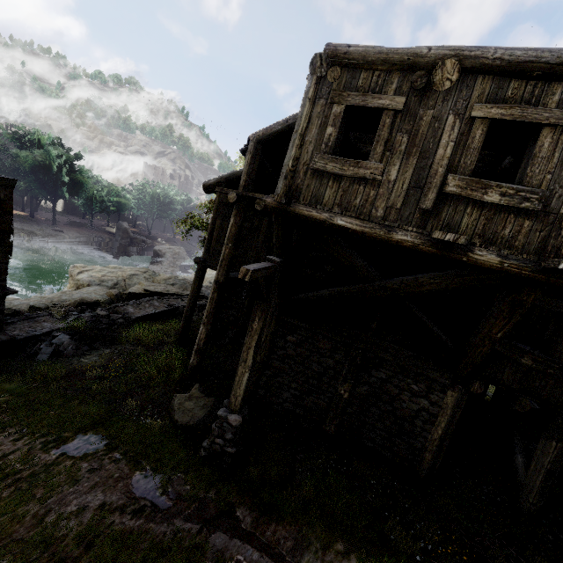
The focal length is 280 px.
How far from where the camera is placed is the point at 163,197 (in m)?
60.2

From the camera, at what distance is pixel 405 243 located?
16.0 ft

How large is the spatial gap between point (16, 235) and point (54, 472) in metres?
41.2

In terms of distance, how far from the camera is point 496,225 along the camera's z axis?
448 centimetres

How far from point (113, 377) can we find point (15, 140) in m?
47.5

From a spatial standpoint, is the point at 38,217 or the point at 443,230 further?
the point at 38,217

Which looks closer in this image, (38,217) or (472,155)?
(472,155)

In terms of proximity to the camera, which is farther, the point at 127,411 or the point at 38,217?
the point at 38,217

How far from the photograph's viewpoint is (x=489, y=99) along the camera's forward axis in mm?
4457

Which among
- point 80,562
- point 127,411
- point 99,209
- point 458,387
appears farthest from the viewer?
point 99,209

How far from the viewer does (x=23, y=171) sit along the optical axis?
37875mm

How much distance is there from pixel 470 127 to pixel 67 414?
997 centimetres

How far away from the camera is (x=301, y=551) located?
4.73 meters

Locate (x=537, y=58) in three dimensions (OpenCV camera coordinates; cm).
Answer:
(379, -330, 416)

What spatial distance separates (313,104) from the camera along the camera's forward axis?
17.7 ft

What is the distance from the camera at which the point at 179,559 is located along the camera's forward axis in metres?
4.19

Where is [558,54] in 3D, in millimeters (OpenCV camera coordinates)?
(4023, -3307, 4094)

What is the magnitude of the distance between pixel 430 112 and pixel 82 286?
2480cm

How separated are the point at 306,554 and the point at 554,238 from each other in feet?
20.9

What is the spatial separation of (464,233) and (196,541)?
21.6 feet

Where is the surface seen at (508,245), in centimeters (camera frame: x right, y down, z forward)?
(357, -56, 444)

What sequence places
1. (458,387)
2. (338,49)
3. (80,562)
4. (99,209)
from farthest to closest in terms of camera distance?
(99,209), (458,387), (338,49), (80,562)

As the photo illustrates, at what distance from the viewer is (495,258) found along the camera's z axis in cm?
440
